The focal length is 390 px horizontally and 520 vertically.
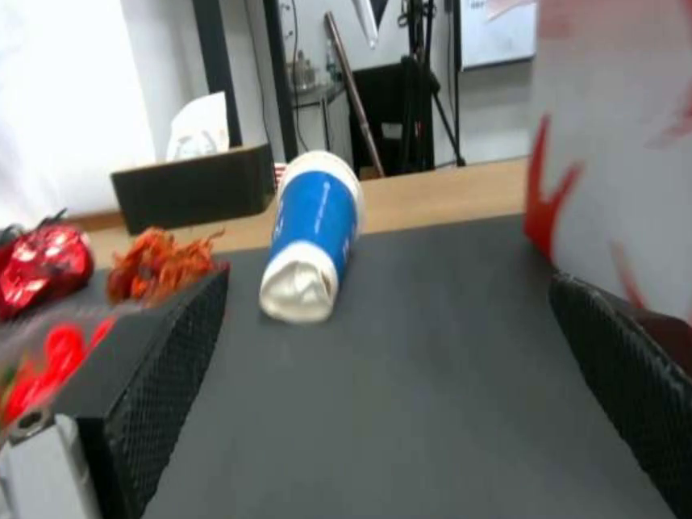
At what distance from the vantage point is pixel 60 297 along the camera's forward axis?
456 millimetres

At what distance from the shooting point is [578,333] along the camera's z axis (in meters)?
0.105

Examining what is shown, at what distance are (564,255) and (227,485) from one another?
0.262 meters

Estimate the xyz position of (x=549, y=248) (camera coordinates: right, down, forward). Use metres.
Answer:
(0.171, -0.007, 0.324)

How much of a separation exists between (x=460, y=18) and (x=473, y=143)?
1.934 ft

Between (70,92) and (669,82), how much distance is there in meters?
0.783

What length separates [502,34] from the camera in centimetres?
216.6

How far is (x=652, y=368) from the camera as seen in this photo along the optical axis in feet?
0.261

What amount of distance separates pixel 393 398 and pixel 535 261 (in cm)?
19.0

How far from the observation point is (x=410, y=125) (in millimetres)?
2294

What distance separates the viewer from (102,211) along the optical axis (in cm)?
71.2

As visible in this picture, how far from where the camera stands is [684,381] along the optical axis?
7.3 cm

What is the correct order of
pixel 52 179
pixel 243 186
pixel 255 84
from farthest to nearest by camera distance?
pixel 255 84 → pixel 52 179 → pixel 243 186

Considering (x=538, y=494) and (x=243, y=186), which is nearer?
(x=538, y=494)

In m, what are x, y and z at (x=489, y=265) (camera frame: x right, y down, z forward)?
(0.133, 0.005, 0.362)

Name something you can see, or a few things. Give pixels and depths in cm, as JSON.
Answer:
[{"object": "blue-and-white paper cup", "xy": [316, 235], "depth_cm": 33.5}, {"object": "takeout bag", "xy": [635, 158], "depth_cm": 20.2}]

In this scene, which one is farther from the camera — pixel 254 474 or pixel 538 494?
pixel 254 474

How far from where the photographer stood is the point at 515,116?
7.988 ft
